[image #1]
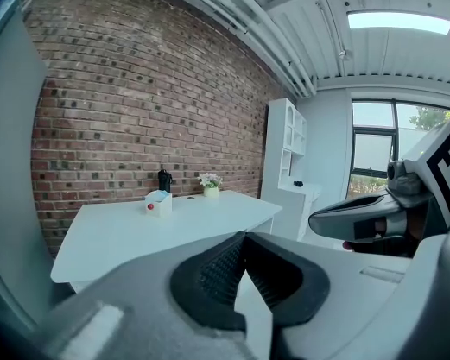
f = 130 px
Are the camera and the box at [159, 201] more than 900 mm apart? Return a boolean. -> false
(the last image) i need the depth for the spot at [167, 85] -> The spot at [167, 85] appears at a camera distance of 768 mm.
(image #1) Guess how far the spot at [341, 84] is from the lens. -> The spot at [341, 84] lies at roughly 1433 mm from the camera.
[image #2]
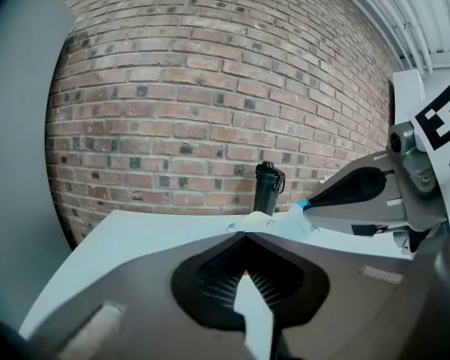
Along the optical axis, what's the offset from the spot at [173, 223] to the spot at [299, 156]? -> The depth of the spot at [299, 156] minus the depth of the spot at [173, 223] comes out to 78 mm.
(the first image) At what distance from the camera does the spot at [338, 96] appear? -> Seen from the camera, the spot at [338, 96] lies at a depth of 1576 mm.
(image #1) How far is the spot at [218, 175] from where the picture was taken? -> The distance from the camera to the spot at [218, 175] comes out to 1240 mm.
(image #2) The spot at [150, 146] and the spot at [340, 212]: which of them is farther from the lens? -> Between the spot at [150, 146] and the spot at [340, 212], the one lying at greater depth is the spot at [150, 146].
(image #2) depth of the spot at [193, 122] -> The estimated depth of the spot at [193, 122] from the camera is 385 mm.
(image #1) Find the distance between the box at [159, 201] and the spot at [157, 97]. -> The box at [159, 201] and the spot at [157, 97] sit about 690 mm from each other.
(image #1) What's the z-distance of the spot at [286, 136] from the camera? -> Relative to the camera, the spot at [286, 136] sits at a depth of 1451 mm.
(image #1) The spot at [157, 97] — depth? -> The estimated depth of the spot at [157, 97] from the camera is 754 mm.
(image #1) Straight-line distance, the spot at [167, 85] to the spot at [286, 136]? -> The straight-line distance between the spot at [167, 85] and the spot at [286, 136] is 1382 mm.
